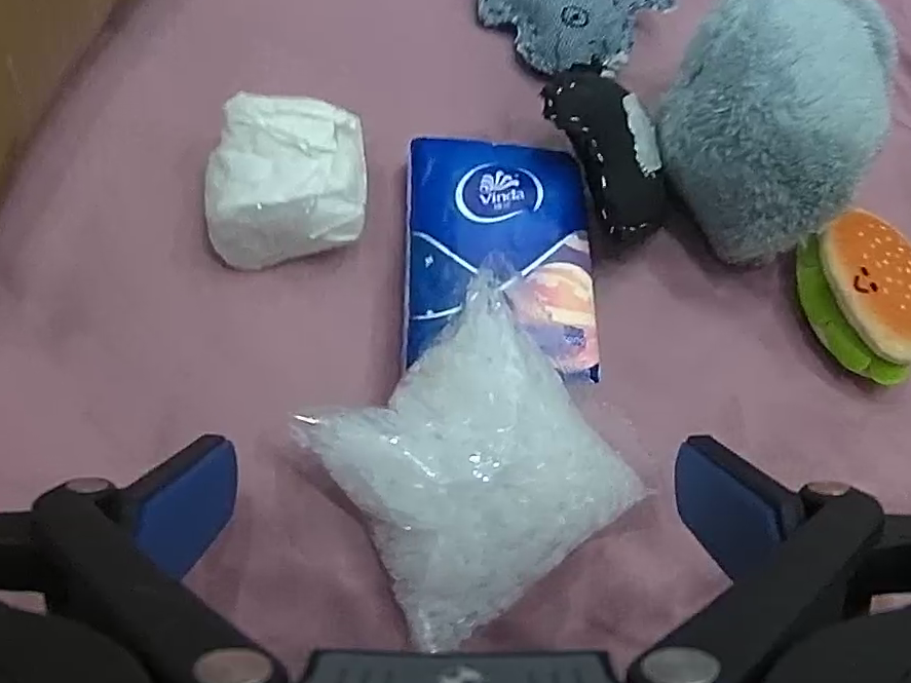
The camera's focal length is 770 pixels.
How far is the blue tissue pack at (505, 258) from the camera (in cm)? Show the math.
Real size ≈ 5.1 cm
Endpoints: (407, 256), (591, 261)
Size in the image = sqrt((591 - 407)^2 + (261 - 256)^2) = 184 px
Distance = focal length * real size / size in the image = 770 * 5.1 / 184 = 21.3 cm
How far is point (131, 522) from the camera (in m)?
0.10
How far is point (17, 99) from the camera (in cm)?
17.2
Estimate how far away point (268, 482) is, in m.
0.18
